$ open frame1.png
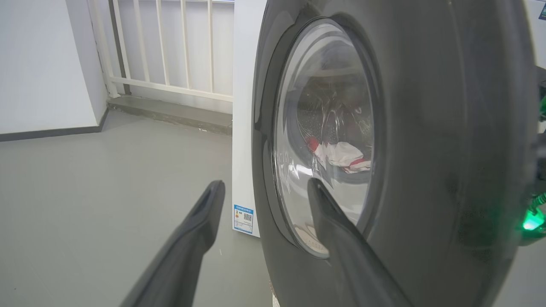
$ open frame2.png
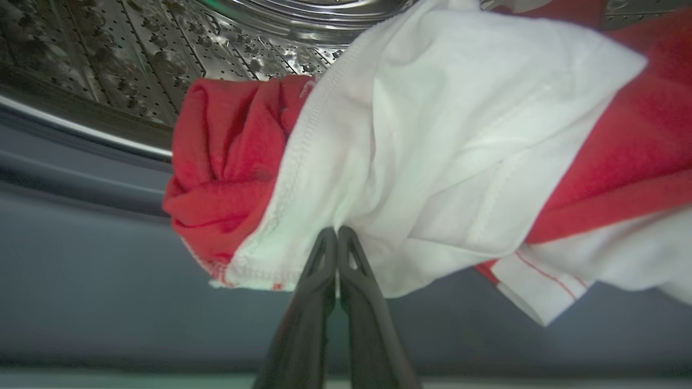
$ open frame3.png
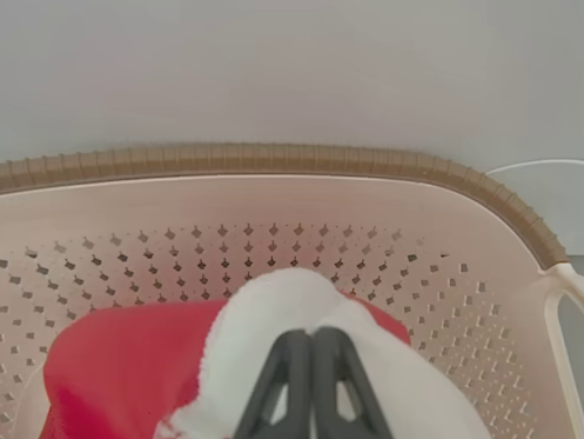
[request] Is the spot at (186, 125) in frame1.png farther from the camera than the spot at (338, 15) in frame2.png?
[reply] yes
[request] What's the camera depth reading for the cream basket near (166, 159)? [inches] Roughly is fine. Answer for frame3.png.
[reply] approximately 9 inches
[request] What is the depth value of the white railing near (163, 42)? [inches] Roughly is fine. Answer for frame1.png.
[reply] approximately 43 inches
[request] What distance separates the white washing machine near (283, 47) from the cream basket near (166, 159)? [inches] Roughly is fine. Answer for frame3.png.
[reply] approximately 3 inches
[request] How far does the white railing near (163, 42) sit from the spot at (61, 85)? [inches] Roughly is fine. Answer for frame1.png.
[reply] approximately 22 inches
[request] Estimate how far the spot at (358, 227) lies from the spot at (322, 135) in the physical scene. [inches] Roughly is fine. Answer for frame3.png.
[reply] approximately 2 inches
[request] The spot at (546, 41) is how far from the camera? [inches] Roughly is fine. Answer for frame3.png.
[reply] approximately 7 inches
